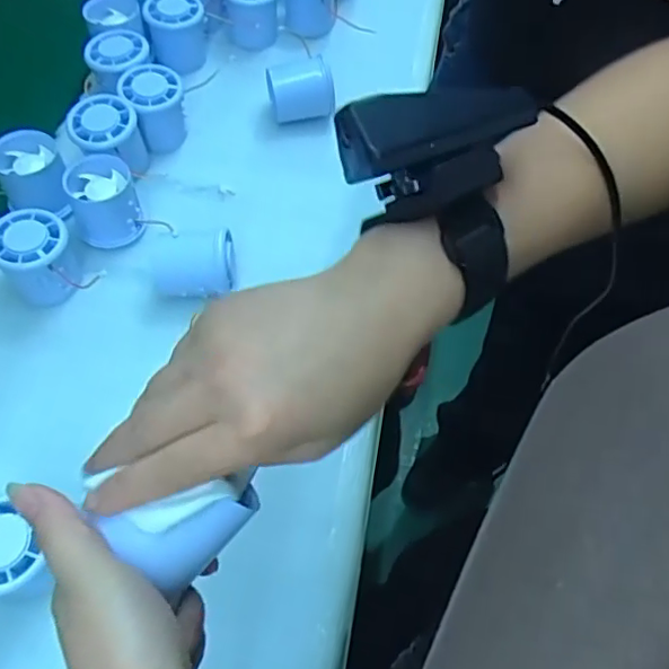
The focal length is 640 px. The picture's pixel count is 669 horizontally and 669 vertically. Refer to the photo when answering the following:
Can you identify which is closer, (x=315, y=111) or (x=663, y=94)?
(x=663, y=94)

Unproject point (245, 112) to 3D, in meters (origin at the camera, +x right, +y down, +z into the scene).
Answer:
(-0.086, -0.214, 0.614)

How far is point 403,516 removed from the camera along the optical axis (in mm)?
1196

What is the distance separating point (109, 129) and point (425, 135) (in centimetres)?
39.4

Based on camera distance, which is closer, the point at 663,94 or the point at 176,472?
the point at 176,472

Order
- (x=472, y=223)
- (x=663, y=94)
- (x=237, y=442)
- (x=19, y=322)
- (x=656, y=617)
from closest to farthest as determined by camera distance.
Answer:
(x=656, y=617) → (x=237, y=442) → (x=472, y=223) → (x=663, y=94) → (x=19, y=322)

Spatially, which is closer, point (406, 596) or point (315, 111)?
point (315, 111)

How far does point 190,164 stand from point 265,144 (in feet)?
0.243

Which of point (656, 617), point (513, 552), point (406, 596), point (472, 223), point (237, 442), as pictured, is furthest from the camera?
point (406, 596)

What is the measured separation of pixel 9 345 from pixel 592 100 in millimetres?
441

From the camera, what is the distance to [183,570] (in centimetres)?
23.8

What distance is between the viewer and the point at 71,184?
522mm

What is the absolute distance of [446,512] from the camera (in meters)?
1.220

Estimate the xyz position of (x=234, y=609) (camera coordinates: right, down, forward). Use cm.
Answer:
(-6.6, 18.1, 42.4)

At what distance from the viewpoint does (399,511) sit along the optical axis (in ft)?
3.915

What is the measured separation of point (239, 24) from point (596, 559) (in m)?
0.645

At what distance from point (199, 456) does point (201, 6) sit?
1.754 feet

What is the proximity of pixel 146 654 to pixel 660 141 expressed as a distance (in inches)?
11.36

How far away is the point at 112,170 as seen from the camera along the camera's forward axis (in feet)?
1.726

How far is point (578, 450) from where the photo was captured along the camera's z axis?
0.179 metres

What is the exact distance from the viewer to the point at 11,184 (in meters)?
0.511

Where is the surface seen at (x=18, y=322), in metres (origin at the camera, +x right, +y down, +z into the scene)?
(-0.248, -0.010, 0.507)

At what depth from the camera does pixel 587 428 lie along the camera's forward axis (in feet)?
0.601
